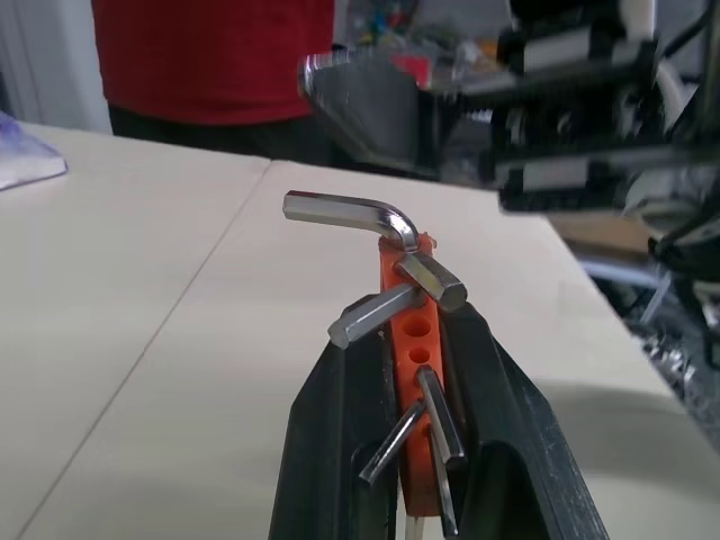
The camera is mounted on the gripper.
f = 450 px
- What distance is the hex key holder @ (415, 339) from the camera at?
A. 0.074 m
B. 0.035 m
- A
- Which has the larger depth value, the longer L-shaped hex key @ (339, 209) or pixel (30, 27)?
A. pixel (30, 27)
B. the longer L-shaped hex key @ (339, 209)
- A
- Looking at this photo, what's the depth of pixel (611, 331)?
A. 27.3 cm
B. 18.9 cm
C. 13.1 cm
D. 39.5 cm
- D
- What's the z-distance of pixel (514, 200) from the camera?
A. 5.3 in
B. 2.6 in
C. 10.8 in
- A
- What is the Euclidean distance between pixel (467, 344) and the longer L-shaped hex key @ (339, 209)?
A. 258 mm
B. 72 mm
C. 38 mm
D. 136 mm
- C
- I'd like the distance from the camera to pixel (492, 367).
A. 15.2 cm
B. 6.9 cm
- B
